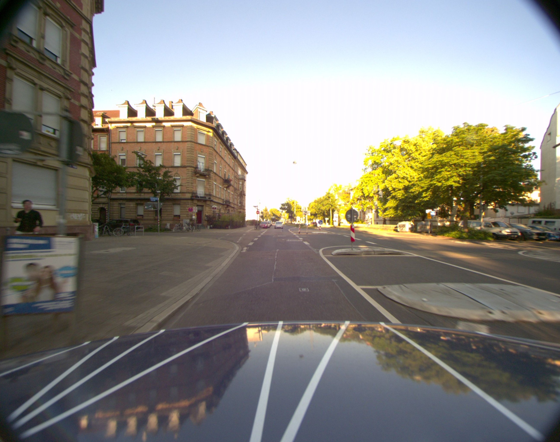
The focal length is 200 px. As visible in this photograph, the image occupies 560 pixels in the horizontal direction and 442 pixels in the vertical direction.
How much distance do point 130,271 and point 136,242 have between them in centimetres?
799

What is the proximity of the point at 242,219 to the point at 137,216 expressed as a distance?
16.1 meters

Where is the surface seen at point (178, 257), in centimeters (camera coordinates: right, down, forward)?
(-417, 141, 800)

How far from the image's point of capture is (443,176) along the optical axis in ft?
60.6

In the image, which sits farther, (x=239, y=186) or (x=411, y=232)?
(x=239, y=186)

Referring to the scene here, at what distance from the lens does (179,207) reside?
28.5 m

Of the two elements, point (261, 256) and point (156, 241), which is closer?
point (261, 256)

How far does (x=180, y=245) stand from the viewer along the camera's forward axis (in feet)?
37.8

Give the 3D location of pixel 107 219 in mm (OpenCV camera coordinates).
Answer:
(-25503, -493, 28910)

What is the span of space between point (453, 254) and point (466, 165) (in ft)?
54.6

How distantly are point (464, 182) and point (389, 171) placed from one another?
2144 centimetres

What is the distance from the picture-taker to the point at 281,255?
9210mm

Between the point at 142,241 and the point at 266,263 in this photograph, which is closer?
the point at 266,263

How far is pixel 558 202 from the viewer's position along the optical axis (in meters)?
30.6

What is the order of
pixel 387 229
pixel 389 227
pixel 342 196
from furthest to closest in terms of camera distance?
pixel 342 196 → pixel 389 227 → pixel 387 229

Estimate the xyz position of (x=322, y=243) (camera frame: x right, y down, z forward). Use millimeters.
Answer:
(2732, 1391, 13128)

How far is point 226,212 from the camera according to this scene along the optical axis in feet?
125

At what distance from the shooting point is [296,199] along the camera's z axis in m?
79.7

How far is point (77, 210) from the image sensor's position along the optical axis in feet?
34.3

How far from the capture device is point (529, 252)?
10.7 meters

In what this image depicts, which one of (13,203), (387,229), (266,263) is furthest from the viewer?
(387,229)

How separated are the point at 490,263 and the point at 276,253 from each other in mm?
8472

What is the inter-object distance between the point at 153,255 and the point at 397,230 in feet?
110
